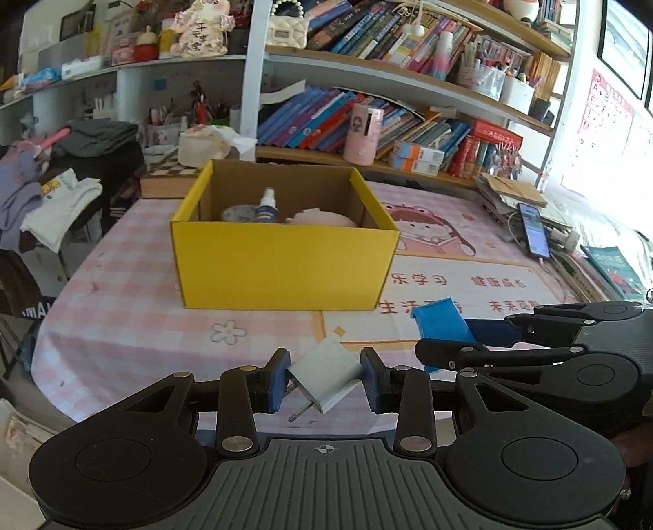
Query: I want to know how far the tissue box near x=204, y=147 is from the camera. Answer in centimeters. A rough figure will do.
Result: 54
Query: which of the spray bottle near x=267, y=208 and the yellow box near x=282, y=261 does the camera see from farther away
Result: spray bottle
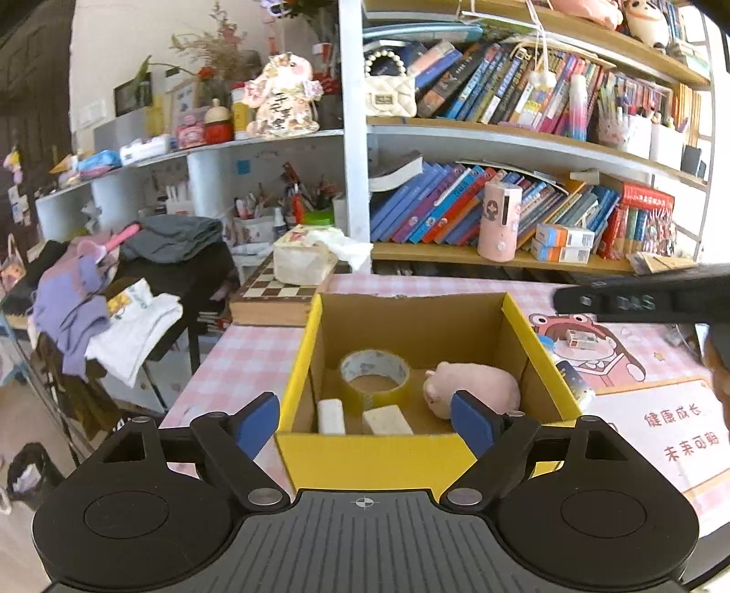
Query: I want to know how far the chessboard case near x=273, y=297 is from the camera. Answer in centimeters. A rough figure will do.
Result: 55
Query: which of the pink cylinder near x=499, y=221 and the yellow-edged cardboard box near x=360, y=449 does the camera see from farther away
Result: pink cylinder
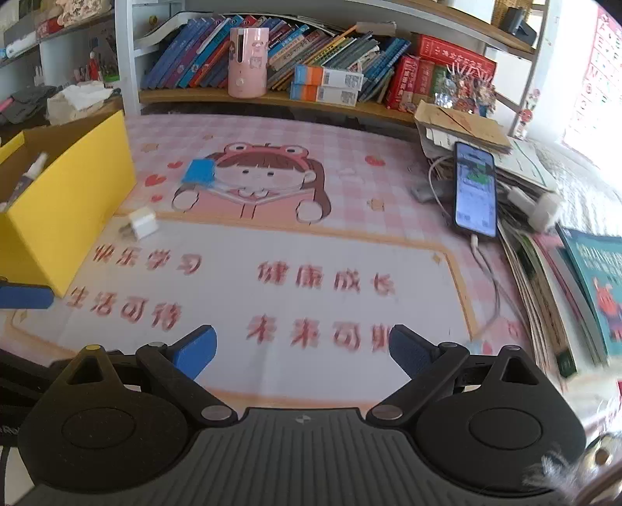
Query: I want to know how far the surface at x=425, y=273 is from the camera. Answer in centimeters. A rough figure will do.
Result: 31
Query: which of the phone near x=476, y=188 and the surface at x=371, y=156 does the camera see from farther away
Result: surface at x=371, y=156
